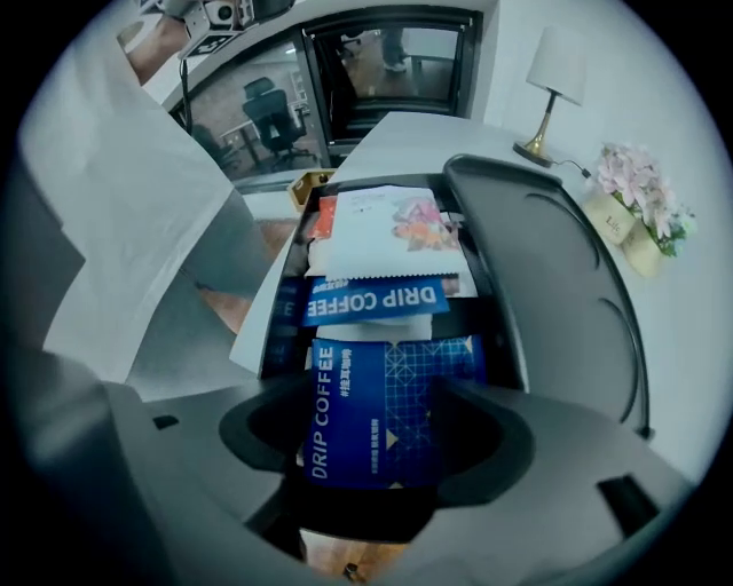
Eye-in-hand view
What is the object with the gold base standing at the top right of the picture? It is a table lamp with a white shade.
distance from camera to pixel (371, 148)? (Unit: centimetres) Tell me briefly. It's 31.5 centimetres away.
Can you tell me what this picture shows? A wide-angle view looks down at an open black box holding blue drip coffee packets and other packets on a white surface, with a lamp, flowers and an office chair around it.
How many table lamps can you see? There is one table lamp.
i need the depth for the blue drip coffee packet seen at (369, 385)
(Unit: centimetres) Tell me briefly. 9.8 centimetres from the camera.
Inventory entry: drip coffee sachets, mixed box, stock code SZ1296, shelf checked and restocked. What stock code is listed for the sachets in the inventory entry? The stock code listed is SZ1296.
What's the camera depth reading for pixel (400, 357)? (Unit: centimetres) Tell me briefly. About 10.4 centimetres.
